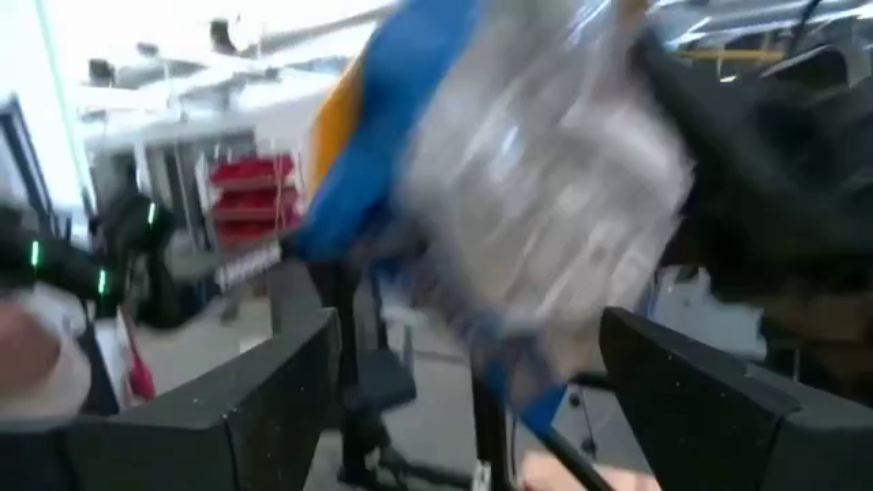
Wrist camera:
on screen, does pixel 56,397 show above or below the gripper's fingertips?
below
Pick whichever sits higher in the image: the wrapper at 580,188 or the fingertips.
the wrapper at 580,188
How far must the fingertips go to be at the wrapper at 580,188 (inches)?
1.9 inches
